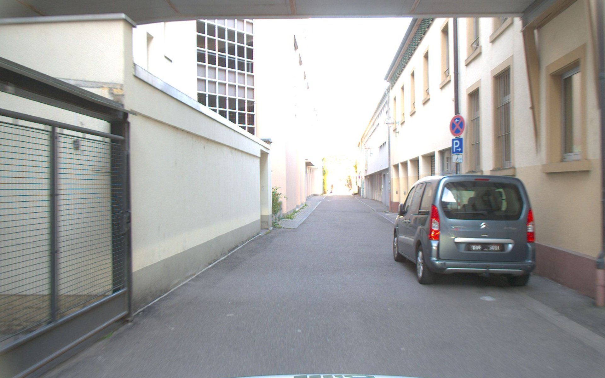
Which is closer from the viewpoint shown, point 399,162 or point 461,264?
point 461,264

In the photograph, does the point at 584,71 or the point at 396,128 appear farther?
the point at 396,128

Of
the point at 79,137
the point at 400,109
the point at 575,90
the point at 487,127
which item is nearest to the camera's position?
the point at 79,137

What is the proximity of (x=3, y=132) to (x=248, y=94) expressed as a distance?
18.7 metres

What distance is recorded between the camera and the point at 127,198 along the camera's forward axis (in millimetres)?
5828

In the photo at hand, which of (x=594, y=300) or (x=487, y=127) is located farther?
(x=487, y=127)

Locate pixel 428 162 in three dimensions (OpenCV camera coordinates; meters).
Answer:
(5.10, -0.94, 21.56)

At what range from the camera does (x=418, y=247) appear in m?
8.80

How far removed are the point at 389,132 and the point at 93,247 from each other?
93.1 feet

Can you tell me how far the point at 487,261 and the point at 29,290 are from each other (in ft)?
20.9

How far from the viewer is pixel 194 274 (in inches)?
344

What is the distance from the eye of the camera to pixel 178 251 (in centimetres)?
795

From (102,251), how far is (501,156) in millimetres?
9038

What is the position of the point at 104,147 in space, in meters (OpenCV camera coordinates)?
(-2.38, -0.43, 5.97)

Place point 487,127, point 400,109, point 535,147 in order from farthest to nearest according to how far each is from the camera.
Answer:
point 400,109 → point 487,127 → point 535,147

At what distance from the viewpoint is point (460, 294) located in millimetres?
7498

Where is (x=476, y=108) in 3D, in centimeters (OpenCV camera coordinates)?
(458, -200, 1378)

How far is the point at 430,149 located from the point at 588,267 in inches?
497

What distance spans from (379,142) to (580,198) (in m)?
33.8

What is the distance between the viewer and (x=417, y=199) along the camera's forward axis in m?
9.27

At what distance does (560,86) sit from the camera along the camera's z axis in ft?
28.2

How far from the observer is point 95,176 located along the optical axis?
5989mm

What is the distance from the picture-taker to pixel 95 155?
5855mm
